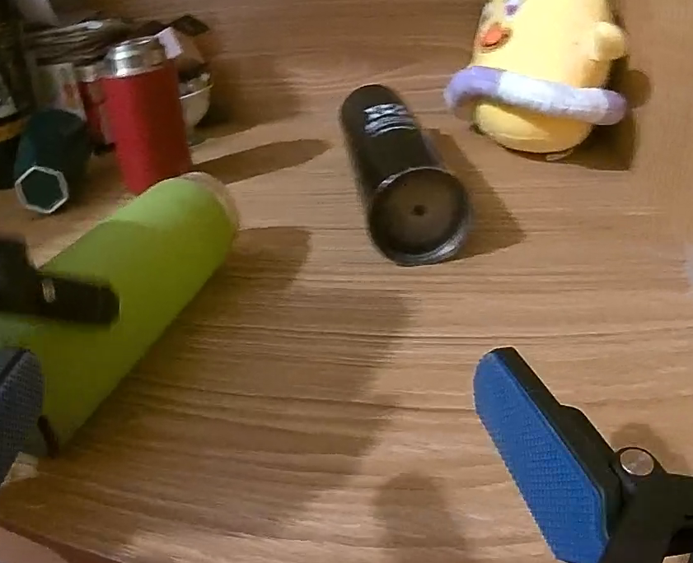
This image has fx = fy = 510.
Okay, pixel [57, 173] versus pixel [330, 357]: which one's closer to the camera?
Pixel [330, 357].

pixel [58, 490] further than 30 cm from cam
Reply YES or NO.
NO.

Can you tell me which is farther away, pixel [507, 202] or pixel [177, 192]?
Pixel [507, 202].

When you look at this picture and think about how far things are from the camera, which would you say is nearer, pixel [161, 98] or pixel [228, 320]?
Pixel [228, 320].

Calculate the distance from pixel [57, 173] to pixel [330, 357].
27.4 cm.

